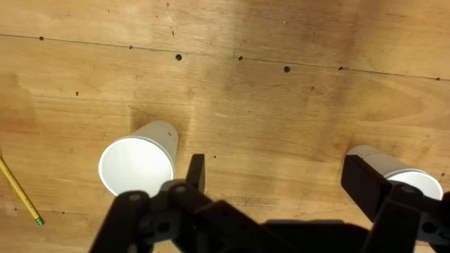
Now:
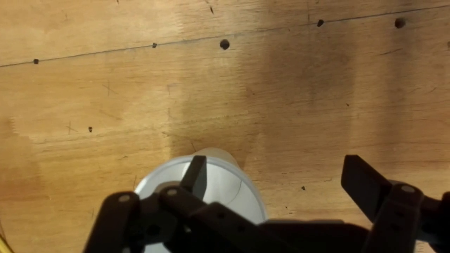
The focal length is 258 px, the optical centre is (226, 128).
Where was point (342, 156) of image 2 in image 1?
[242, 142]
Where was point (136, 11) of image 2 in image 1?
[120, 21]
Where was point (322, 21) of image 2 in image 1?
[242, 58]
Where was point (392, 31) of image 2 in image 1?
[282, 73]
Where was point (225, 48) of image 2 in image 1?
[178, 60]
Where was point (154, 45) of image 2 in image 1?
[131, 47]
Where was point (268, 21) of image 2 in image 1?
[209, 49]
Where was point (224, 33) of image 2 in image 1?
[179, 50]
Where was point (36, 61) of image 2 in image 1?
[41, 38]
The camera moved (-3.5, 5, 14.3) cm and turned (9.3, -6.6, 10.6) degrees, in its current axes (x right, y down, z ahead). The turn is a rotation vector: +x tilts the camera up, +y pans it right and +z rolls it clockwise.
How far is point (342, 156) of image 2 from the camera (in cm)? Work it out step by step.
In image 1: (242, 142)
Lens distortion: small
Corrected for the turn = (242, 142) rotated by (-9.3, 6.6, -10.6) degrees = (279, 179)
Parallax in x = 279 − 342 = -63 px
Pixels from centre = 279 − 226 = 53 px
Depth = (focal length × move right − pixels from centre × move ahead) ÷ parallax = (258 × (-3.5) − 53 × 14.3) ÷ (-63) = (-903 − 757.9) ÷ (-63) = -1660.9 ÷ (-63) = 26.4 cm
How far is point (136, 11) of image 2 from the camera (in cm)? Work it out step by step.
In image 1: (120, 21)
Lens distortion: small
Corrected for the turn = (120, 21) rotated by (-9.3, 6.6, -10.6) degrees = (145, 87)
Parallax in y = 87 − 11 = 76 px
Pixels from centre = 87 − 128 = -41 px
Depth = (focal length × move down − pixels from centre × move ahead) ÷ parallax = (258 × 5 − (-41) × 14.3) ÷ 76 = (1290 − (-586.3)) ÷ 76 = 1876.3 ÷ 76 = 24.7 cm
